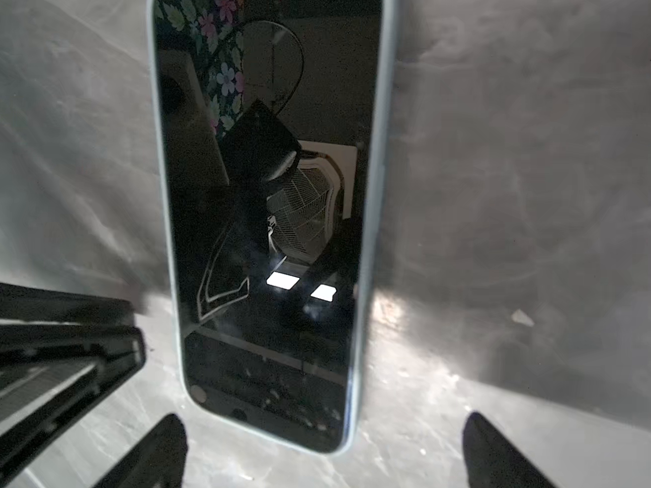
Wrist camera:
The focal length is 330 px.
[request] What lateral correction lines the TCP up with the phone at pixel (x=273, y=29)? (Unit: centimeters) A rough figure will do.
[reply] The off-center distance of the phone from the gripper centerline is 1 cm to the left.
[request] In the gripper frame, how far must I translate up or down so I'm aligned with the phone? (Unit: centimeters) A rough figure will do.
[reply] The gripper's vertical error to the phone, expressed in its own frame, is 10 cm up.
[request] Looking at this photo, what's the depth of the phone? (Unit: centimeters) A rough figure will do.
[reply] Seen from the camera, the phone lies at a depth of 9 cm.
